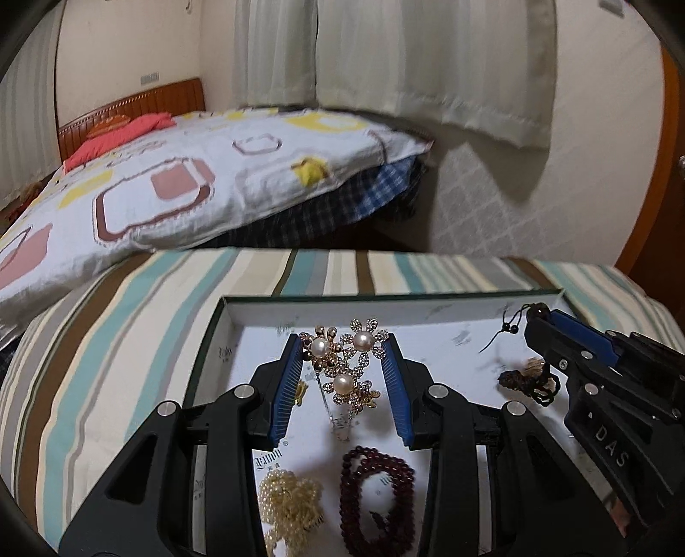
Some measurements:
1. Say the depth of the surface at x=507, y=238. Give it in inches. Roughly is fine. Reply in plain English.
Approximately 29 inches.
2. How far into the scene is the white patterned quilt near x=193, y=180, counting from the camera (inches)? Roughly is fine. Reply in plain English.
I'd say 17 inches.
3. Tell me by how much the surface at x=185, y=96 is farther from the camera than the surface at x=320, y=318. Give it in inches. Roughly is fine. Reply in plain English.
My estimate is 55 inches.
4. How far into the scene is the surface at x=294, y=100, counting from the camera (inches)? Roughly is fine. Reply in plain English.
That's 37 inches.
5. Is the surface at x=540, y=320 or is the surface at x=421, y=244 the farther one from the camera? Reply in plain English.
I think the surface at x=421, y=244.
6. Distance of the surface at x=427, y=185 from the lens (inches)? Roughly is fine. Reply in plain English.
Looks like 34 inches.
